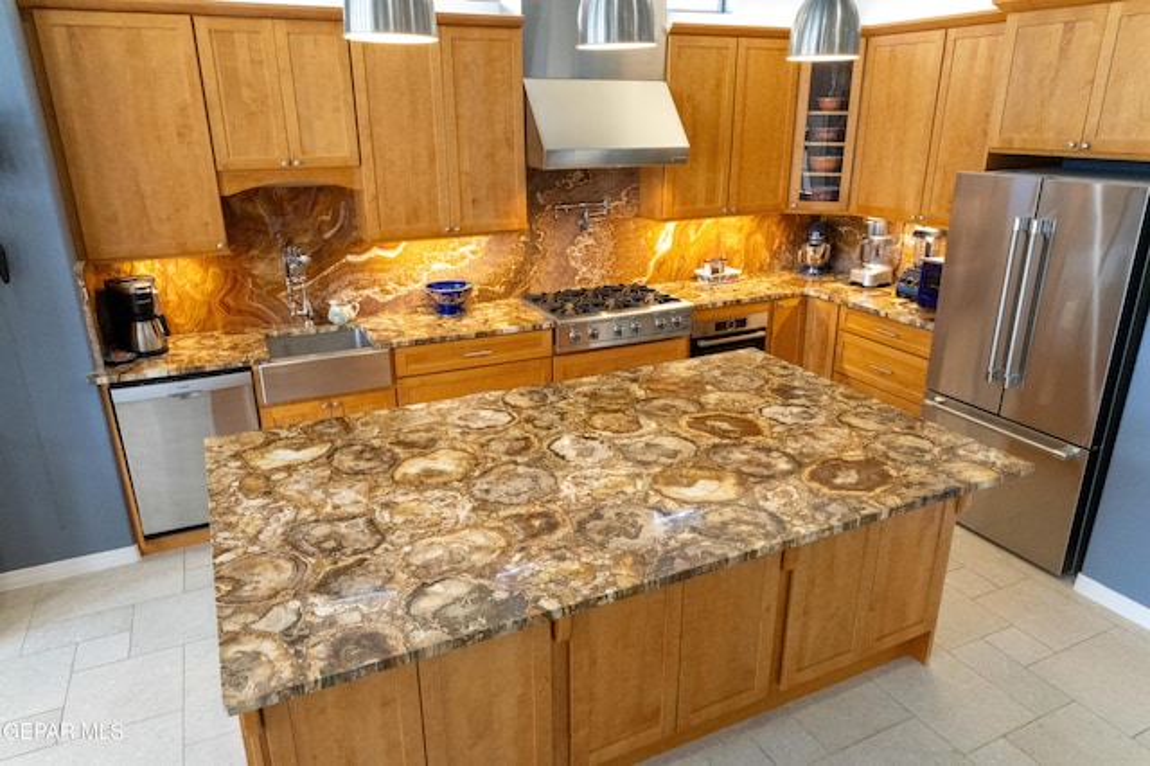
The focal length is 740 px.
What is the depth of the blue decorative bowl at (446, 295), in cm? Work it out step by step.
Edges: (425, 289), (472, 289)
Actual size ≈ 27.2 cm
Apparent size = 472 - 425 = 47 px
Distance = focal length · actual size / apparent size = 740 · 27.2 / 47 = 428.3 cm
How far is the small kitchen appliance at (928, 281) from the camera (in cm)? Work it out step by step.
Edges: (934, 257), (925, 309)
Actual size ≈ 30.6 cm
Apparent size = √((934 - 925)² + (309 - 257)²) = 53 px
Distance = focal length · actual size / apparent size = 740 · 30.6 / 53 = 427.2 cm
